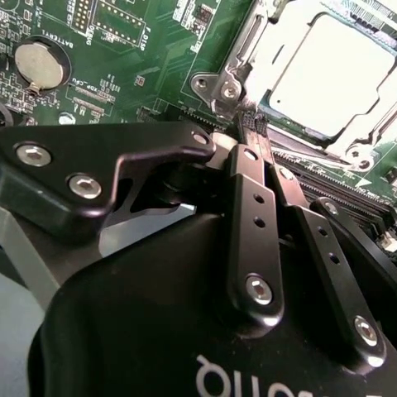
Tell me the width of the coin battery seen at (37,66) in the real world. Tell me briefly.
Roughly 0.023 m.
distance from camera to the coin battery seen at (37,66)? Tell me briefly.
0.139 m or so.
